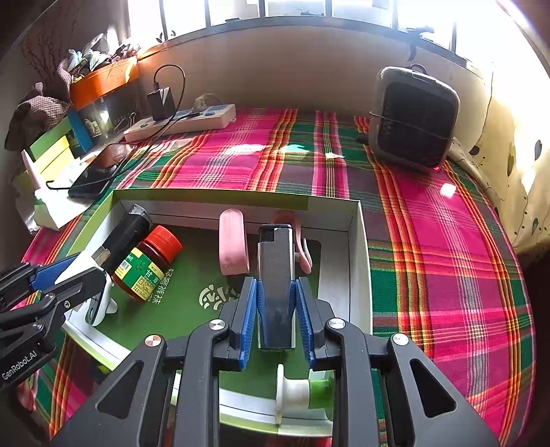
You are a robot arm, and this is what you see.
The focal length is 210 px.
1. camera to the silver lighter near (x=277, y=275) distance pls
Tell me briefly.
Looks like 4.8 in.
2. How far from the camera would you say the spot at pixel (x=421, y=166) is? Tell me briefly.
Somewhere near 8.7 in.
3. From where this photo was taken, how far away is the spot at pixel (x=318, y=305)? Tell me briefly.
Approximately 3.7 in.
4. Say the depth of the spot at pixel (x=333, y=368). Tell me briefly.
It's about 2.6 in away.
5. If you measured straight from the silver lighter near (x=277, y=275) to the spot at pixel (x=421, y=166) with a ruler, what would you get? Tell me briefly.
They're about 9.6 in apart.
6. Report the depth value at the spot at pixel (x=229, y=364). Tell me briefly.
Approximately 2.5 in.
